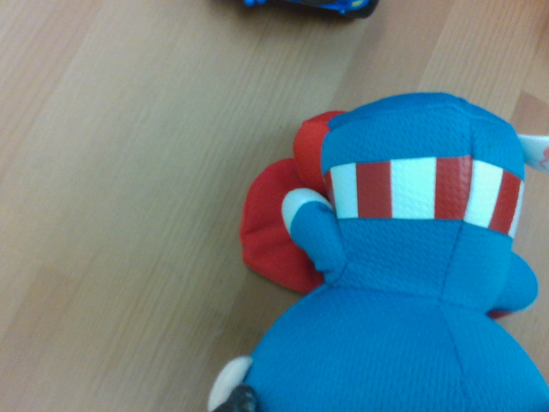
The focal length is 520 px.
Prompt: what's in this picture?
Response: a blue plush toy with red and white stripes is lying on a light wooden surface, with part of another blue object at the top edge.

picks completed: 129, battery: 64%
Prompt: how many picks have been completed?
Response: 129 picks

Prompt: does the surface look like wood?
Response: yes, it has a light wood grain.

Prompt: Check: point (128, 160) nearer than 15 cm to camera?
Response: no

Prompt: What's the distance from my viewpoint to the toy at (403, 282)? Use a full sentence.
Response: The distance between the lens and the toy at (403, 282) is 15.0 cm.

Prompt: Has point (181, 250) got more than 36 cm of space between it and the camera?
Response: no

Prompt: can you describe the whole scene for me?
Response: a stuffed toy in blue fabric, with a band of red and white stripes and some red parts, lies on a pale wood-grain surface. part of a blue and black object pokes in at the top, and the left side of the surface is mostly empty.

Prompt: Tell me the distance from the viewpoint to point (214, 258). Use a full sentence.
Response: The distance between the lens and point (214, 258) is 21.6 cm.

